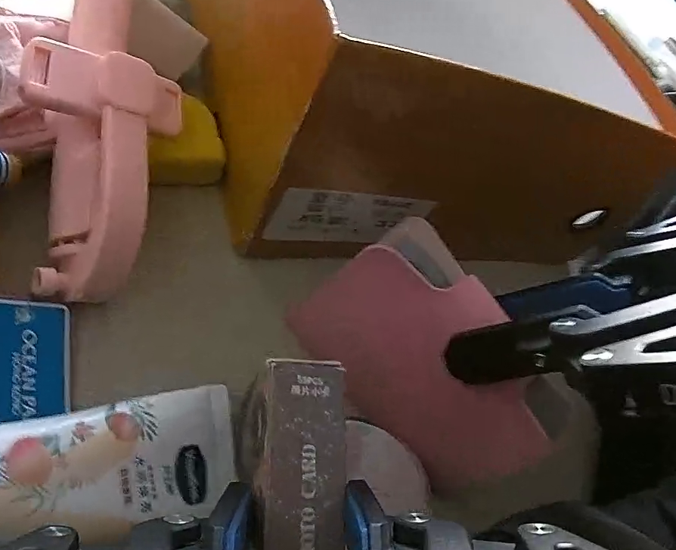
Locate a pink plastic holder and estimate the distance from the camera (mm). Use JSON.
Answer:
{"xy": [103, 144], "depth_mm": 189}

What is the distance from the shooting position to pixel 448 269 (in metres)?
0.202

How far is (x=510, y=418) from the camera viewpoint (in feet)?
0.626

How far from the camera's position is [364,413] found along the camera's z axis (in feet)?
0.727

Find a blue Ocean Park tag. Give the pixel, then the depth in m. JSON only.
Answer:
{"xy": [20, 359], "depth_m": 0.176}

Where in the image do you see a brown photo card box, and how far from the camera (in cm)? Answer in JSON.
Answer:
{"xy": [304, 461], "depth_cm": 13.3}

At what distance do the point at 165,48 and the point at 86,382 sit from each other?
169 millimetres

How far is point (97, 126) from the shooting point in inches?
7.62

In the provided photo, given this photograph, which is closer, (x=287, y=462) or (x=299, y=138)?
(x=287, y=462)

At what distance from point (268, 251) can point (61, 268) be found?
0.293 ft

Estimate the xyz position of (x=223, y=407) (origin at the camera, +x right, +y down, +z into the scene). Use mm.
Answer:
(-43, 49, 203)

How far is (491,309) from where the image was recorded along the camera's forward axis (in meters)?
0.192

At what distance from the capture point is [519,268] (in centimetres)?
31.7

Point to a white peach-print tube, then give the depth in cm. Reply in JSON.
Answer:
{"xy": [73, 461], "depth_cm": 15.5}

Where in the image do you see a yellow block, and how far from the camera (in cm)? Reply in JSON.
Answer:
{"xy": [190, 147], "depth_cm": 23.7}

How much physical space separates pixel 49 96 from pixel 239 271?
0.360 feet

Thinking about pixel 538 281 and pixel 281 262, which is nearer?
pixel 281 262

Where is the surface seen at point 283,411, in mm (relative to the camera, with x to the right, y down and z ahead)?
(-14, 35, 141)

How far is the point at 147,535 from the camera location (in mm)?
88

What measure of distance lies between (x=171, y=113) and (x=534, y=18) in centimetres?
25.0

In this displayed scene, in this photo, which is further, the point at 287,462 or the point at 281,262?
the point at 281,262

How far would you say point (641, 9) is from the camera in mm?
1998
